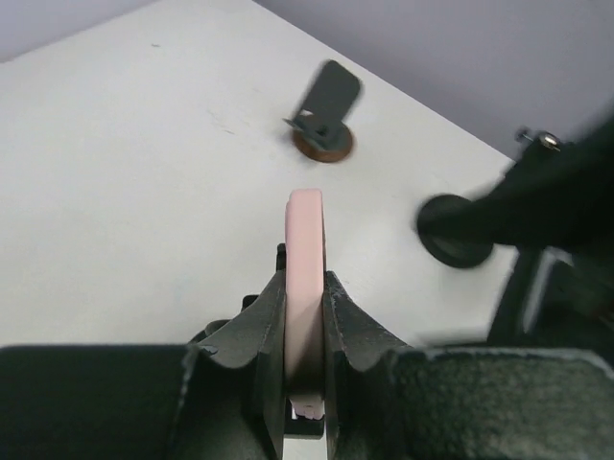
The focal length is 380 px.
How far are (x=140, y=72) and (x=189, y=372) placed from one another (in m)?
0.563

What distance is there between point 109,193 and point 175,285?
131 mm

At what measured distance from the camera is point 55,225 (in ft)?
1.237

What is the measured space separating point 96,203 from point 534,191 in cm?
40.1

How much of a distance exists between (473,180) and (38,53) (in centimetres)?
60.6

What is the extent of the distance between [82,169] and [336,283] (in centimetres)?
39.7

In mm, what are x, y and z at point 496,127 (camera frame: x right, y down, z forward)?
(336, -194, 670)

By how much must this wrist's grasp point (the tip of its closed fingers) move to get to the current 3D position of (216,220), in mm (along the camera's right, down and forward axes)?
(-102, -34, 270)

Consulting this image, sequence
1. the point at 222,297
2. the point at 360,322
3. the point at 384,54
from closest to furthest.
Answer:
the point at 360,322
the point at 222,297
the point at 384,54

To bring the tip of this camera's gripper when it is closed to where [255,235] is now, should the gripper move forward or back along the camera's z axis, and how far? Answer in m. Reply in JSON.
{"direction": "forward", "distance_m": 0.272}

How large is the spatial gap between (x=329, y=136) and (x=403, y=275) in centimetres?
19.9

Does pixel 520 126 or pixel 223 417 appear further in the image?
pixel 520 126

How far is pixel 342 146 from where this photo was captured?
49.9 cm

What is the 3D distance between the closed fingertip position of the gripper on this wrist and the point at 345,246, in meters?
0.294

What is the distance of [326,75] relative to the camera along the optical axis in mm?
479

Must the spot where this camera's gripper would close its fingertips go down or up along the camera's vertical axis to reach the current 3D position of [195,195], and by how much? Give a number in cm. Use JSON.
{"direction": "up", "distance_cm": 6.4}

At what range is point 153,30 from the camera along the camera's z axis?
54.8cm

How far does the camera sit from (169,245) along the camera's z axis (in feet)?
1.292

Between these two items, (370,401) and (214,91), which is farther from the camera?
(214,91)

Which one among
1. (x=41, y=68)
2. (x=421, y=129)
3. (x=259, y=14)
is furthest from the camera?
(x=259, y=14)

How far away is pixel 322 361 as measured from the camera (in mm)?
109

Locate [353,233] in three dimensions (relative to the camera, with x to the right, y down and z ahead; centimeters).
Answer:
(5.3, -0.3, 45.1)

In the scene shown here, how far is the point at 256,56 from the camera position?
569mm

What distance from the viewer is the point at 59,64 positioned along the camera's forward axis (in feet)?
1.565

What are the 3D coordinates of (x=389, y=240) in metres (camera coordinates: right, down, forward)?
(0.098, 0.005, 0.458)

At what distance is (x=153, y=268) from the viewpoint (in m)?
0.378

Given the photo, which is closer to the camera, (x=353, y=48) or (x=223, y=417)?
(x=223, y=417)
